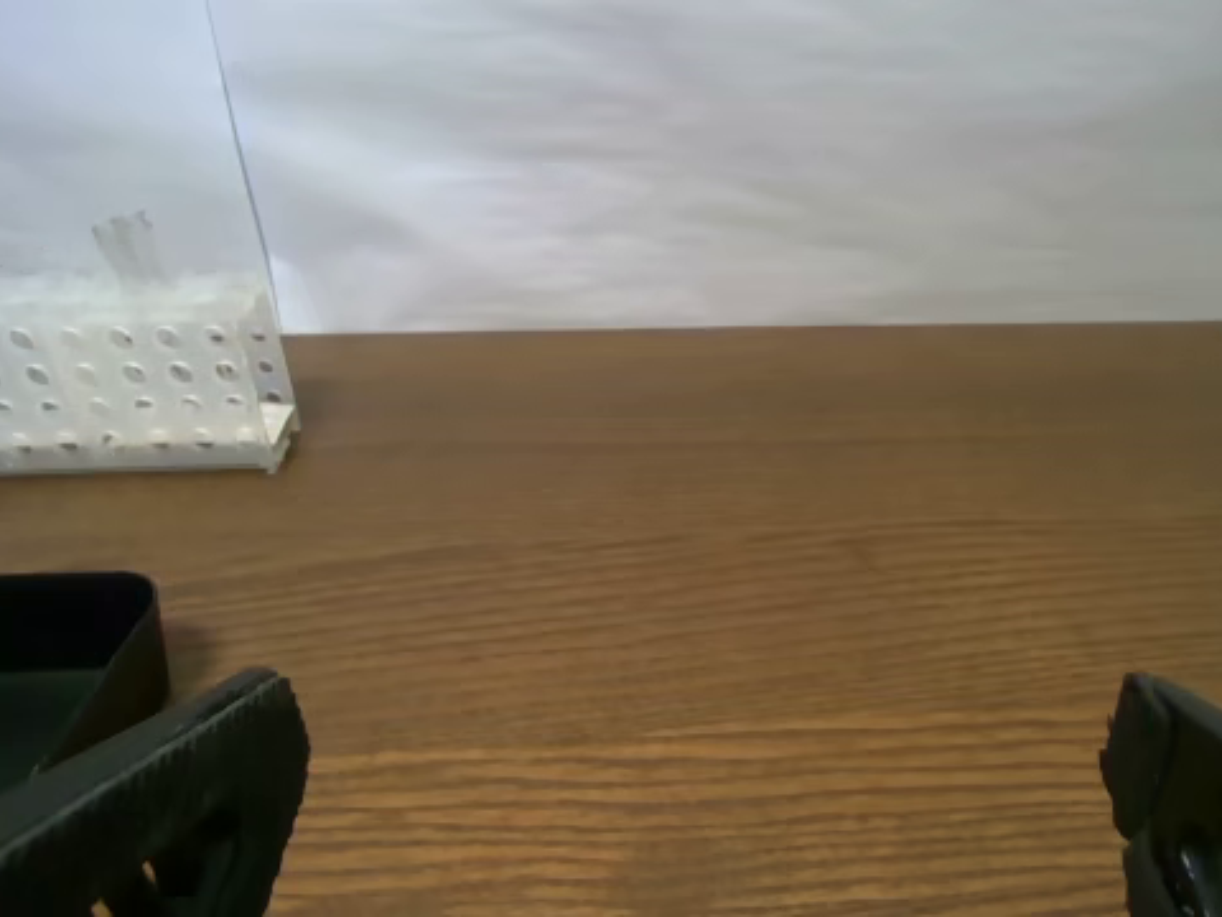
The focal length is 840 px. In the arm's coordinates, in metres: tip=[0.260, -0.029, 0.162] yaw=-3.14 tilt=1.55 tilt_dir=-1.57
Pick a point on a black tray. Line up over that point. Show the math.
Black tray: at (29, 663)
Spot straight below the gripper: below the picture
Gap right in the picture ~ -0.262 m
Gap up in the picture ~ 0.165 m
Picture right, in the arm's axes = (cos(yaw), sin(yaw)) = (cos(-3.14), sin(-3.14)) = (-1.000, -0.002)
Picture up, in the arm's axes = (-sin(yaw), cos(yaw)) = (0.002, -1.000)
Move = gap right * picture right + gap up * picture up = -0.262 * (-1.000, -0.002) + 0.165 * (0.002, -1.000) = (0.262, -0.164) m
New position = tip + move = (0.260, -0.029) + (0.262, -0.164) = (0.522, -0.193) m
Distance to move = sqrt(0.262**2 + (-0.164)**2) = 0.309 m
Lined up already (within 0.02 m)? 0.309 >= 0.02, so no
